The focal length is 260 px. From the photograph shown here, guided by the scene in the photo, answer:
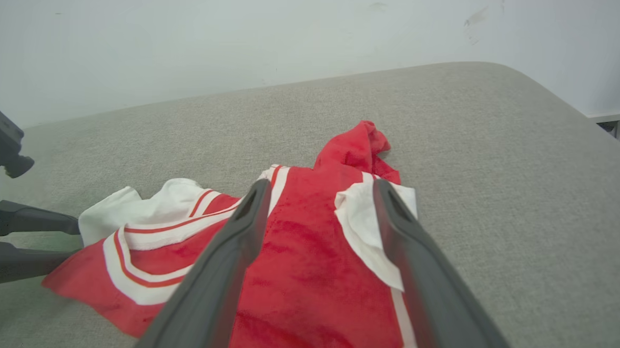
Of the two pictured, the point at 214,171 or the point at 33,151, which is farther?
the point at 33,151

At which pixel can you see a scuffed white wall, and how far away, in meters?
(194, 39), 0.540 meters

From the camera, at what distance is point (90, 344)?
0.181 m

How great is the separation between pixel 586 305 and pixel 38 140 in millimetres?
705

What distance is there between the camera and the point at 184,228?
0.197m

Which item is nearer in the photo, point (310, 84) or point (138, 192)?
point (138, 192)

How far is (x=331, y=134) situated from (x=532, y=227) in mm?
203

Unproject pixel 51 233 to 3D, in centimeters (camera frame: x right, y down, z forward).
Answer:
(-25.8, 6.0, 25.2)

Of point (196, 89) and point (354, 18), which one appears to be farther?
point (196, 89)

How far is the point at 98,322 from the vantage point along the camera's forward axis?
0.189 meters

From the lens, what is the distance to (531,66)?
22.47 inches

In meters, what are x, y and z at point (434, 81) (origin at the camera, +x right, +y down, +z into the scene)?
(0.183, -0.138, 0.368)

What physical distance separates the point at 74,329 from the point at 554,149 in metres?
0.450

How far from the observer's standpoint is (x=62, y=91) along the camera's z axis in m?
0.615

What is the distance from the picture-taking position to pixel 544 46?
539 mm

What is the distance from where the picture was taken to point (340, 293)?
0.138 metres

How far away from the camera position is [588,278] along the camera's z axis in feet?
0.522

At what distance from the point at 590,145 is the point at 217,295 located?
0.361 m
